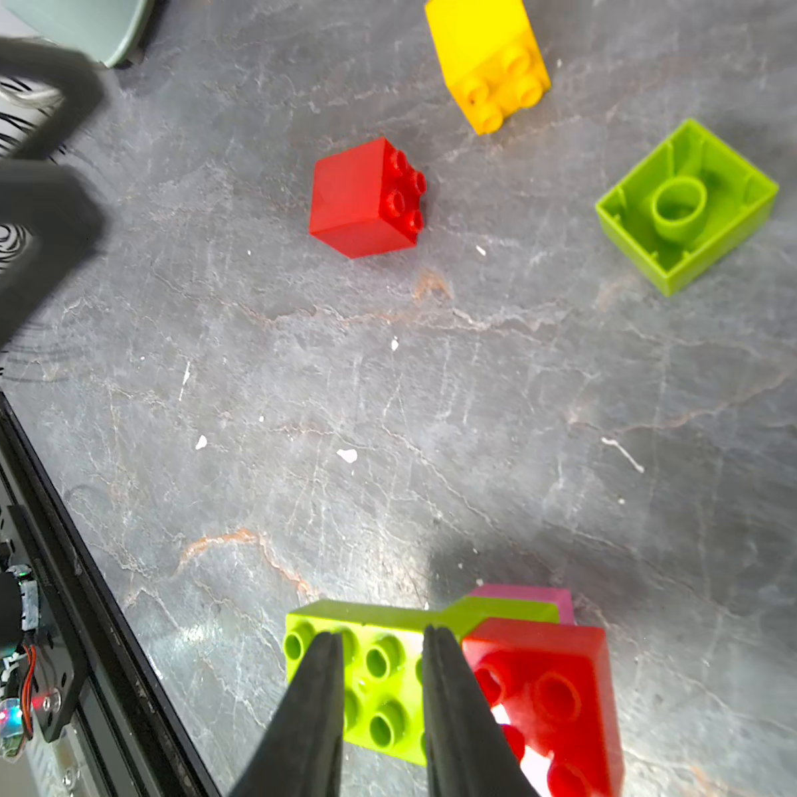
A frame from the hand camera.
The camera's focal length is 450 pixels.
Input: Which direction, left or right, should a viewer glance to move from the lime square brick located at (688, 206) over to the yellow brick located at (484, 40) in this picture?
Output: Left.
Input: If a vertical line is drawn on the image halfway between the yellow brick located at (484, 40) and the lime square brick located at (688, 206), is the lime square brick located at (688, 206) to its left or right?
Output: Right.
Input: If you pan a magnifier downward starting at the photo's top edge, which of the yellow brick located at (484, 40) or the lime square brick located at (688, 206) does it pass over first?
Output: The yellow brick.
